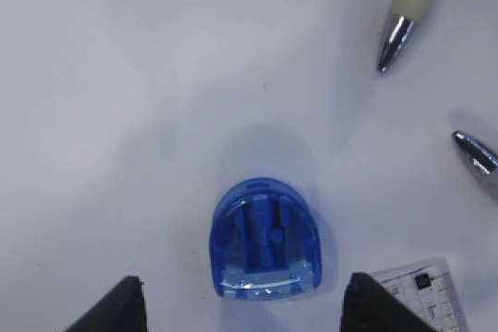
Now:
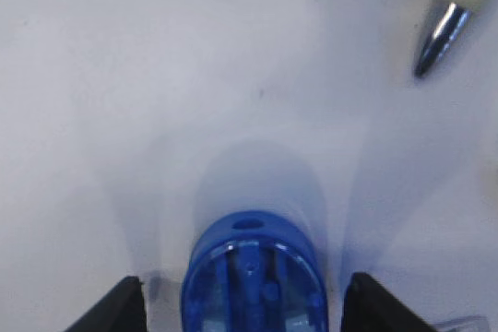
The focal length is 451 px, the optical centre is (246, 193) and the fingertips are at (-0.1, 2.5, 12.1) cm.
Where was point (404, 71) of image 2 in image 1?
[370, 67]
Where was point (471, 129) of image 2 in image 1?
[423, 109]
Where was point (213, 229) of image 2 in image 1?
[231, 191]
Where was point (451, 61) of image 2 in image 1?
[404, 59]
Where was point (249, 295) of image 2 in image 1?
[260, 239]
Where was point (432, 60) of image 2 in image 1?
[390, 58]
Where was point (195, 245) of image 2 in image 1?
[217, 205]
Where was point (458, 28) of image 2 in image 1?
[407, 33]
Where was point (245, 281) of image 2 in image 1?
[257, 228]
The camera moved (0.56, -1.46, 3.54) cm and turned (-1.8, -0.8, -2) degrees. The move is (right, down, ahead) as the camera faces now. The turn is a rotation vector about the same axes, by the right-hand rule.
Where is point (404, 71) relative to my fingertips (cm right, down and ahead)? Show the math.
Match in image 1: (370, 67)
Lens distortion: small
With the camera's turn undone = (370, 67) rotated by (1.8, 0.8, 2) degrees = (383, 56)
Shift in x = 383 - 404 = -21 px
Pixels from centre = 383 - 246 = 137 px
Depth = (focal length · move right - pixels from centre · move ahead) / shift = (451 · 0.56 - 137 · 3.54) / (-21) = (252.56 - 484.98) / (-21) = -232.42 / (-21) = 11.1 cm
Right of the camera = (x - centre x) · depth / focal length = (404 - 246) · 11.1 / 451 = 3.9 cm
Down from the camera = (y - centre y) · depth / focal length = (71 - 193) · 11.1 / 451 = -3.0 cm
From the fingertips = (right, down, depth) - fingertips = (3.9, -3.0, 11.1) - (-0.1, 2.5, 12.1) = (4.0, -5.5, -1.0) cm
Between the fingers? no
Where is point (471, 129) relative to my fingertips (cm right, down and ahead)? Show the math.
Match in image 1: (423, 109)
Lens distortion: small
With the camera's turn undone = (423, 109) rotated by (1.8, 0.8, 2) degrees = (435, 100)
Shift in x = 435 - 471 = -36 px
Pixels from centre = 435 - 246 = 189 px
Depth = (focal length · move right - pixels from centre · move ahead) / shift = (451 · 0.56 - 189 · 3.54) / (-36) = (252.56 - 669.06) / (-36) = -416.5 / (-36) = 11.6 cm
Right of the camera = (x - centre x) · depth / focal length = (471 - 246) · 11.6 / 451 = 5.8 cm
Down from the camera = (y - centre y) · depth / focal length = (129 - 193) · 11.6 / 451 = -1.6 cm
From the fingertips = (right, down, depth) - fingertips = (5.8, -1.6, 11.6) - (-0.1, 2.5, 12.1) = (5.9, -4.1, -0.5) cm
Between the fingers? no
